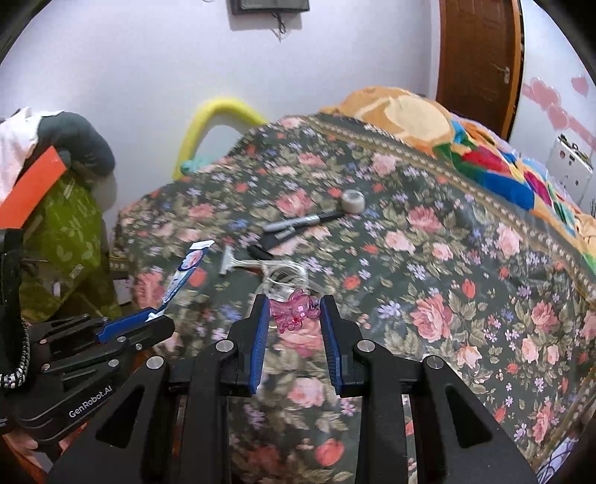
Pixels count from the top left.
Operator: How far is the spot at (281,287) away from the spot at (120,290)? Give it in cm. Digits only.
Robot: 87.2
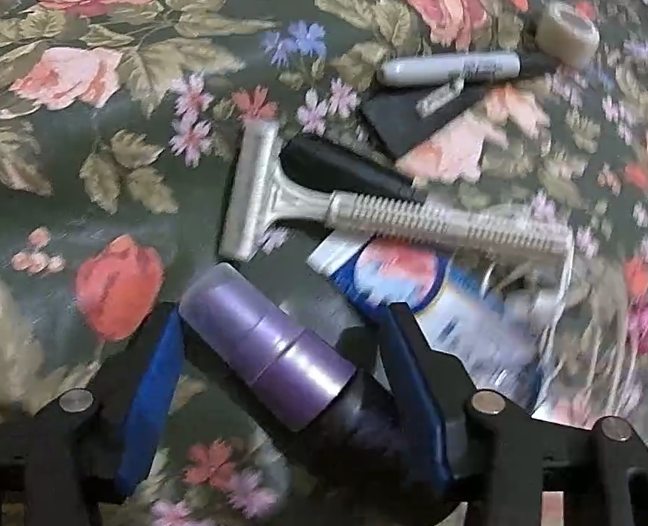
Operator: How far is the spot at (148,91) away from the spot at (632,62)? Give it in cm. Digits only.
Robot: 30.7
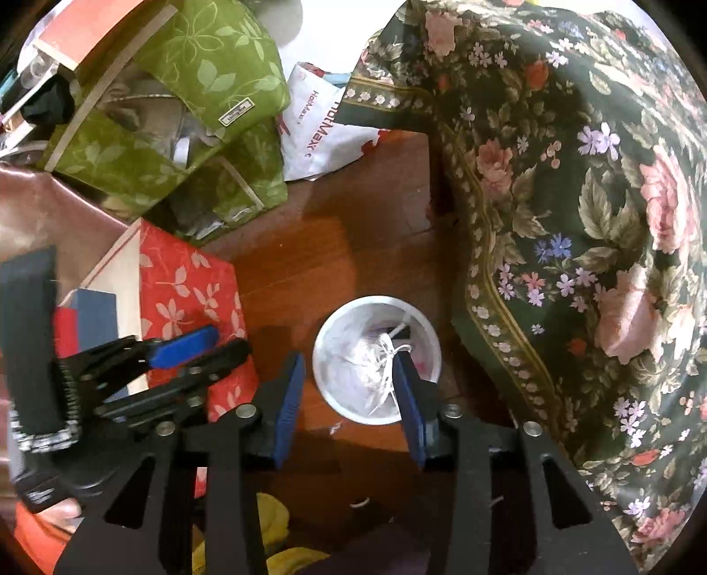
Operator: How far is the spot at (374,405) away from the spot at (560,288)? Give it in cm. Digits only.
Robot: 38.2
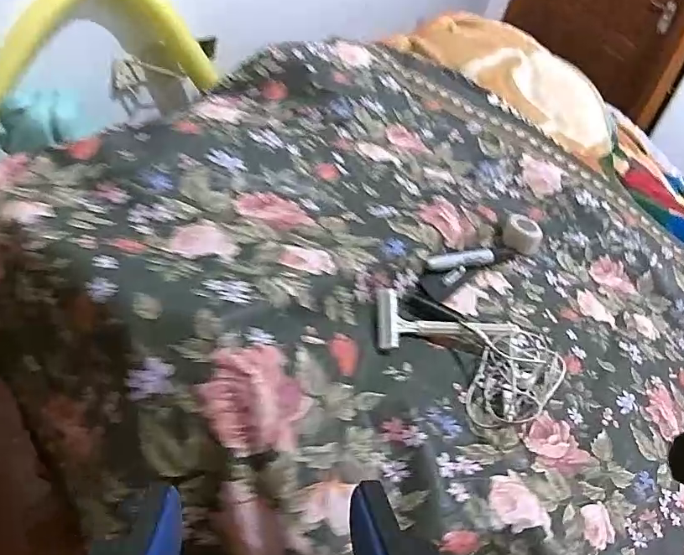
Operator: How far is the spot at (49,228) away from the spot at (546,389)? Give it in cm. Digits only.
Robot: 36.4
